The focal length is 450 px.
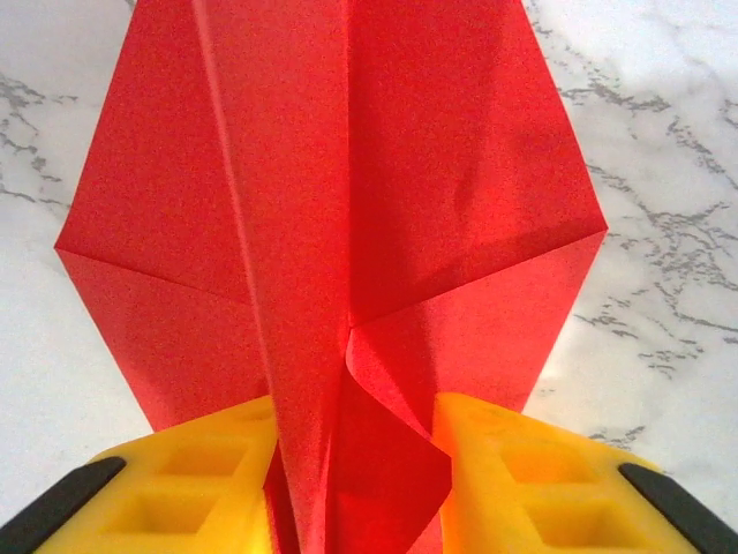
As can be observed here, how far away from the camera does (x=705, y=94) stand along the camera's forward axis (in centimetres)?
8.8

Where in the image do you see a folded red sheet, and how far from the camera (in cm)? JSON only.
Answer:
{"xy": [346, 208], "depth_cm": 8.6}

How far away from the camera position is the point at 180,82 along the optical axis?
0.09 metres

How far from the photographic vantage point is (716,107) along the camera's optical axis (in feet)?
0.29

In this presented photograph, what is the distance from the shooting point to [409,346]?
9.1cm

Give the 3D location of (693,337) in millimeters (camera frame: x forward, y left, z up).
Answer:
(91, -67, -13)

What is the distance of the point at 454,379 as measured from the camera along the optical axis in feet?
0.30

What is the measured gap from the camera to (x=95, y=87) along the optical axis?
0.295ft

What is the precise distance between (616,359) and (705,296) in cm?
2.2

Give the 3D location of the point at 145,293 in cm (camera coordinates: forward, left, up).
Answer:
(9.2, 4.5, -0.4)

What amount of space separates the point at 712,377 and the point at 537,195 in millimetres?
53

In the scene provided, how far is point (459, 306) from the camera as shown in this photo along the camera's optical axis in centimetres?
9.0

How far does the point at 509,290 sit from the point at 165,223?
0.07m

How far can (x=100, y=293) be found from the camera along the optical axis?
92 mm

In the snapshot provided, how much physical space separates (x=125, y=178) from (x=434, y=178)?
6.1 centimetres
